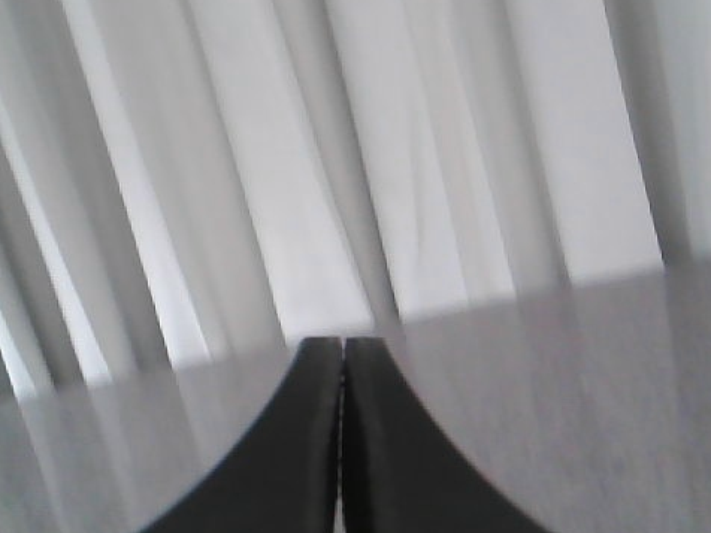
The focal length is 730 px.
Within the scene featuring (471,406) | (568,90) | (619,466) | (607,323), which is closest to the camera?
(619,466)

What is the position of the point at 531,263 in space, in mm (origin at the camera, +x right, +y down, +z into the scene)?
(189, -4, 801)

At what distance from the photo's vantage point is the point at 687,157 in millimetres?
742

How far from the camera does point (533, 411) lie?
0.56 meters

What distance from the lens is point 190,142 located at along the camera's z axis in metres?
0.79

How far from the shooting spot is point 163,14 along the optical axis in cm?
73.9

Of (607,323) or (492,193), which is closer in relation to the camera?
(607,323)

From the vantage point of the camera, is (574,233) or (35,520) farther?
(574,233)

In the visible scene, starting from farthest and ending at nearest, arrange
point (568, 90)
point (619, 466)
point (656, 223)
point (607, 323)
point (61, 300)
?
point (61, 300)
point (656, 223)
point (568, 90)
point (607, 323)
point (619, 466)

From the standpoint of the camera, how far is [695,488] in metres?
0.44

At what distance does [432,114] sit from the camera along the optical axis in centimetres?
73.8

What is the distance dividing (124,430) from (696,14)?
2.197 ft

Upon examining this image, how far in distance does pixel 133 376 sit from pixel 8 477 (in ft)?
0.63

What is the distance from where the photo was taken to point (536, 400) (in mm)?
579

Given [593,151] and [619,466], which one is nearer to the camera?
[619,466]

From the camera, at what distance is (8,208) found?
0.81 metres

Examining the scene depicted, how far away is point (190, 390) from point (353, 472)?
70.9 cm

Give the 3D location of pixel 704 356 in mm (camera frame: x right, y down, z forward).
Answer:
(268, 68, 583)

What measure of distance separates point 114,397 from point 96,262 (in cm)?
15.3

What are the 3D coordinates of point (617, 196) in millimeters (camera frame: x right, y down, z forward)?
(267, -72, 755)

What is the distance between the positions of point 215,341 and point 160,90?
296mm

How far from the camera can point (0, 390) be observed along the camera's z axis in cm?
89.4

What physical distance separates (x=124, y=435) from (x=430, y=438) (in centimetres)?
68.0
